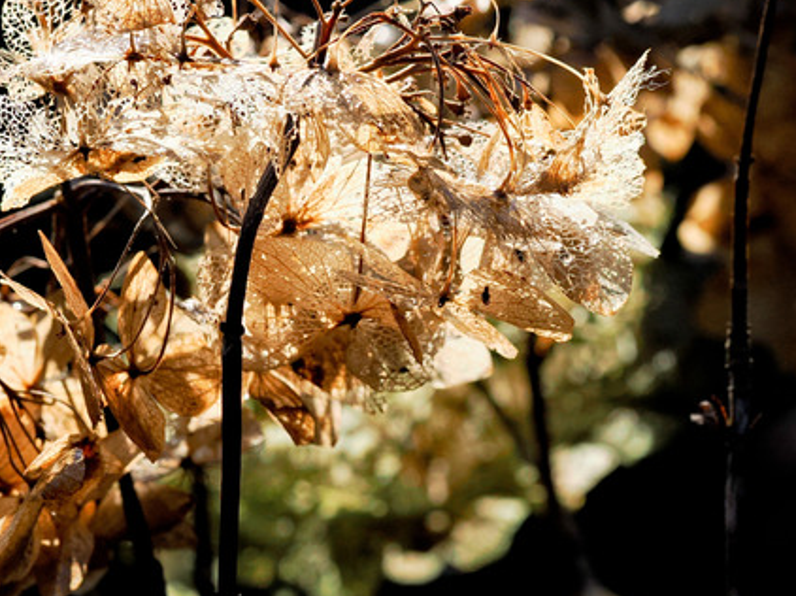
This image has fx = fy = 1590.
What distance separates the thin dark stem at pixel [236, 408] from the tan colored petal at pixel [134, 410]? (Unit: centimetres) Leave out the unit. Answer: 2.9
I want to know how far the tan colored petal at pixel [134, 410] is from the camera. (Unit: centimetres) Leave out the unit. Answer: 29.0
